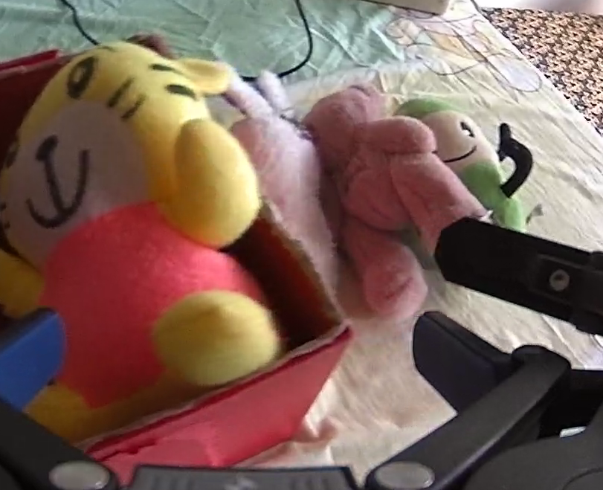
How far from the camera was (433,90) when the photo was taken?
48.8 cm

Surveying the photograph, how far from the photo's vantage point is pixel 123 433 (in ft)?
0.507

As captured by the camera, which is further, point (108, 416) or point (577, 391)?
point (108, 416)

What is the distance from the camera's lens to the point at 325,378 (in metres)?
0.214

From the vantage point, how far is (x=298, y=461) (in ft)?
0.900

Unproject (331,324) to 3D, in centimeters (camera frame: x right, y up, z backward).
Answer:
(1.0, -2.7, -18.8)

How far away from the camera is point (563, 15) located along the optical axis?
0.932 meters

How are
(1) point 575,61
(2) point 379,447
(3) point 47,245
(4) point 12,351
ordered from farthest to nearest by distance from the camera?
(1) point 575,61
(2) point 379,447
(3) point 47,245
(4) point 12,351

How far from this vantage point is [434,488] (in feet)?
0.208

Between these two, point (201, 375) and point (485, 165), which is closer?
point (201, 375)

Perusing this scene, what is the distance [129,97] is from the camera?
0.194 meters

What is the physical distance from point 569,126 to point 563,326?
0.779 feet

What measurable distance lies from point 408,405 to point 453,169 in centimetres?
14.5

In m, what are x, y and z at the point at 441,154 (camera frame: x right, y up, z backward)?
(0.090, 0.056, -0.341)

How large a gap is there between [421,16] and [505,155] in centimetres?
30.3

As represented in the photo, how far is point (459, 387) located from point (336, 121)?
0.252 metres

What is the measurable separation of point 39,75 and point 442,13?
1.564 feet

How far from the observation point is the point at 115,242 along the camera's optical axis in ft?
0.634

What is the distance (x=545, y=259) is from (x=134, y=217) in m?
0.141

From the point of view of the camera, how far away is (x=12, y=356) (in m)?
0.102

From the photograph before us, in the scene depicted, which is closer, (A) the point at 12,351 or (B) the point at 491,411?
(B) the point at 491,411

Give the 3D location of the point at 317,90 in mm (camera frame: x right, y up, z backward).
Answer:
(14, 127, -446)

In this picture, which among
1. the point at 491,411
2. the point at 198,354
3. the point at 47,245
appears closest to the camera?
the point at 491,411
